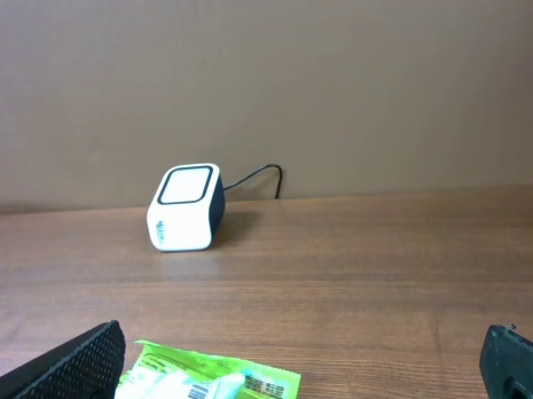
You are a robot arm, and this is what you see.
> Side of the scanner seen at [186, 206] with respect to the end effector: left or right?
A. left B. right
A. left
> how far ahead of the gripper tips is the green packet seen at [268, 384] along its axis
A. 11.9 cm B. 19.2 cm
A. 11.9 cm
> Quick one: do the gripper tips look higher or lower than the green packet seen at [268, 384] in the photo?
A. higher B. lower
A. higher
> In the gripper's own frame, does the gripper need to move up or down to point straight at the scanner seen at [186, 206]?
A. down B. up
A. down
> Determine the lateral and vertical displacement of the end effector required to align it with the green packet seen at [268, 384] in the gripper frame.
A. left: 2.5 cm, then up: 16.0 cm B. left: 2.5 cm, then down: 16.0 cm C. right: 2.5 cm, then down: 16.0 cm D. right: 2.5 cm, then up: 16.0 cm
B. left: 2.5 cm, then down: 16.0 cm
